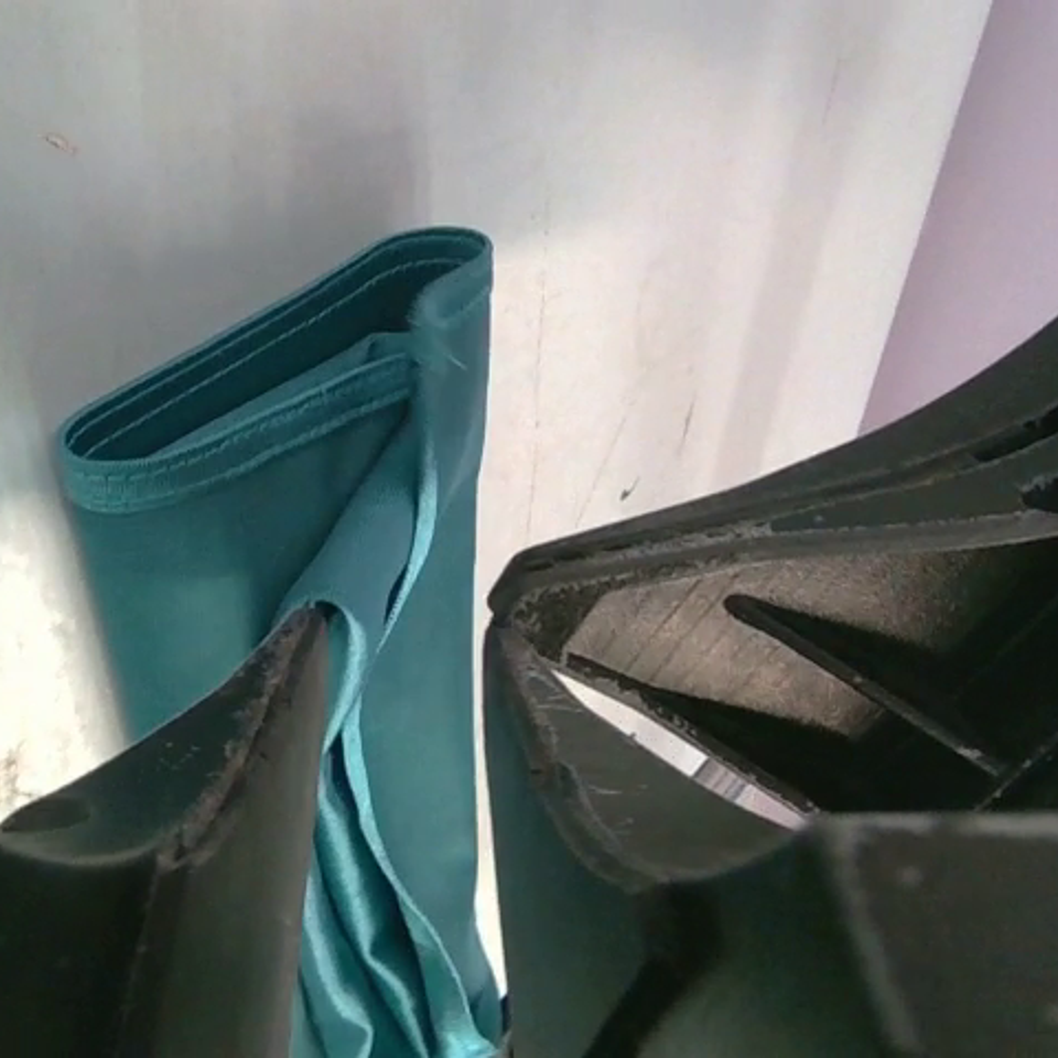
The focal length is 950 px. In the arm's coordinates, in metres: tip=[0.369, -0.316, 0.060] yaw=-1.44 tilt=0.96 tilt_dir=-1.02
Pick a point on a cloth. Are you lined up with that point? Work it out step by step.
Cloth: at (267, 468)
Where the gripper would land if it went straight down: (369, 629)
Error right in the picture: about -0.004 m
Error up in the picture: about 0.026 m
Picture right, in the arm's axes = (cos(yaw), sin(yaw)) = (cos(-1.44), sin(-1.44)) = (0.130, -0.991)
Picture up, in the arm's axes = (-sin(yaw), cos(yaw)) = (0.991, 0.130)
Move = error right * picture right + error up * picture up = -0.004 * (0.130, -0.991) + 0.026 * (0.991, 0.130) = (0.025, 0.007) m
Goal = tip + move = (0.369, -0.316) + (0.025, 0.007) = (0.394, -0.309) m
Length of the move = sqrt(0.025^2 + 0.007^2) = 0.026 m
Lined up (within 0.02 m)? 0.026 >= 0.02, so no
